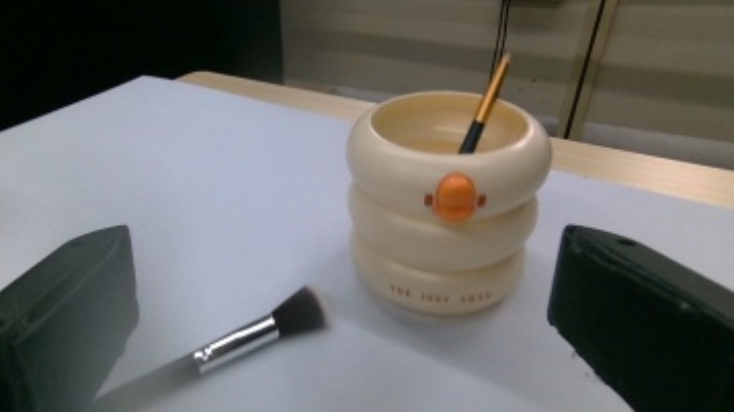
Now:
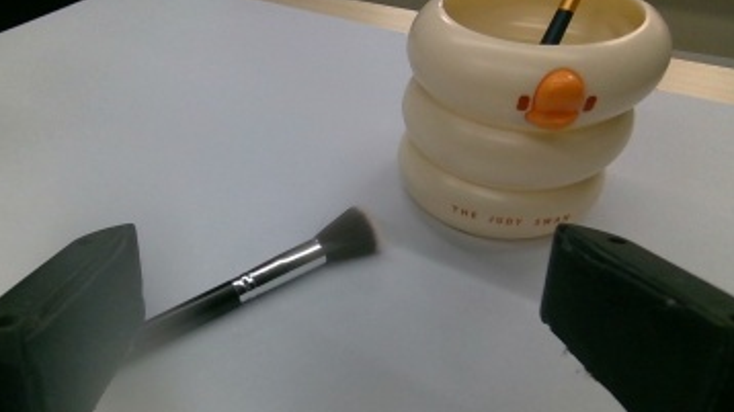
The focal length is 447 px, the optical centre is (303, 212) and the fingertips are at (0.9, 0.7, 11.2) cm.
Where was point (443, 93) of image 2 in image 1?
[376, 192]
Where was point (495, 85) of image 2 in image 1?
[411, 186]
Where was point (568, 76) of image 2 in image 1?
[461, 179]
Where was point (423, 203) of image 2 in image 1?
[369, 283]
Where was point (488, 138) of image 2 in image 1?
[416, 228]
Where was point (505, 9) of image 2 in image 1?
[432, 118]
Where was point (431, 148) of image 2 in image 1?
[371, 237]
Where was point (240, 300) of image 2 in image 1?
[200, 371]
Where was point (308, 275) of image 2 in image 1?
[262, 349]
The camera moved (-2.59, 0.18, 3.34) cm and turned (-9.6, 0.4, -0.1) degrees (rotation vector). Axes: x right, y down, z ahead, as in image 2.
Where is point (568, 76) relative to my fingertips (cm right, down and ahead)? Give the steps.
Same point in image 1: (461, 179)
Lens distortion: small
With the camera's turn undone = (461, 179) rotated by (9.6, -0.4, 0.1) degrees = (462, 102)
Shift in x = 462 - 568 = -106 px
Pixels from centre = 462 - 303 = 159 px
Depth = (focal length · move right - pixels from centre · move ahead) / shift = (447 · (-2.59) - 159 · 3.34) / (-106) = (-1157.73 - 531.06) / (-106) = -1688.79 / (-106) = 15.9 cm
Right of the camera ≈ 9.6 cm
Down from the camera ≈ -4.9 cm
From the fingertips = (right, down, depth) - fingertips = (9.6, -4.9, 15.9) - (0.9, 0.7, 11.2) = (8.7, -5.6, 4.7) cm
If I closed now, would that point be between the fingertips? no
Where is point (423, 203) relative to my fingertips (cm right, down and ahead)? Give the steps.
Same point in image 1: (369, 283)
Lens distortion: small
With the camera's turn undone = (369, 283) rotated by (9.6, -0.4, 0.1) degrees = (365, 208)
Shift in x = 365 - 423 = -58 px
Pixels from centre = 365 - 303 = 62 px
Depth = (focal length · move right - pixels from centre · move ahead) / shift = (447 · (-2.59) - 62 · 3.34) / (-58) = (-1157.73 - 207.08) / (-58) = -1364.81 / (-58) = 23.5 cm
Right of the camera = (x - centre x) · depth / focal length = (423 - 303) · 23.5 / 447 = 6.3 cm
Down from the camera = (y - centre y) · depth / focal length = (203 - 212) · 23.5 / 447 = -0.5 cm
From the fingertips = (right, down, depth) - fingertips = (6.3, -0.5, 23.5) - (0.9, 0.7, 11.2) = (5.4, -1.2, 12.3) cm
If I closed now, would that point be between the fingertips? no
